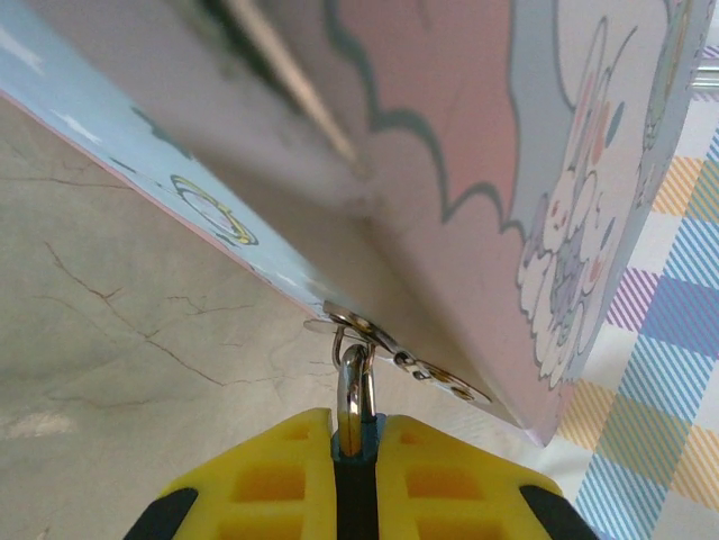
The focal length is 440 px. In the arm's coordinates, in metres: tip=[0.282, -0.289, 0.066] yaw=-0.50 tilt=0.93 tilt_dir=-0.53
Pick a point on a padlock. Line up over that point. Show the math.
Padlock: pixel (355, 394)
Going straight down, the gripper lands at: (215, 355)
Gap right in the image ≈ -0.008 m, ignoring height (the point only appears right of the landing spot because of the viewpoint)
Gap up in the image ≈ 0.021 m, ignoring height (the point only appears below the landing spot because of the viewpoint)
Image right, in the arm's axes = (cos(yaw), sin(yaw)) = (cos(-0.50), sin(-0.50)) = (0.878, -0.479)
Image up, in the arm's axes = (-sin(yaw), cos(yaw)) = (0.479, 0.878)
Move = gap right · image right + gap up · image up = -0.008 · (0.878, -0.479) + 0.021 · (0.479, 0.878) = (0.003, 0.022) m
Goal = tip + move = (0.282, -0.289) + (0.003, 0.022) = (0.285, -0.267) m
Distance to move = √(0.003² + 0.022²) = 0.022 m
Lined up before the move (within 0.02 m)? 0.022 ≥ 0.02, so no
